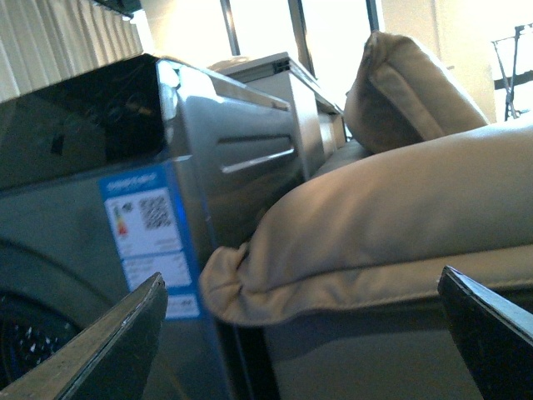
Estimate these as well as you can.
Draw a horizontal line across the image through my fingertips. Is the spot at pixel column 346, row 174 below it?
no
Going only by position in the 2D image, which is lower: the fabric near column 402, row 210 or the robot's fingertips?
the robot's fingertips
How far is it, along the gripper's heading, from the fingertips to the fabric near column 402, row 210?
13.5 cm
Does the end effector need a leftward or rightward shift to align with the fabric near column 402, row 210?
right
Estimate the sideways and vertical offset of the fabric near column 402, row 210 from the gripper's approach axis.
right: 9.2 cm, then down: 5.7 cm
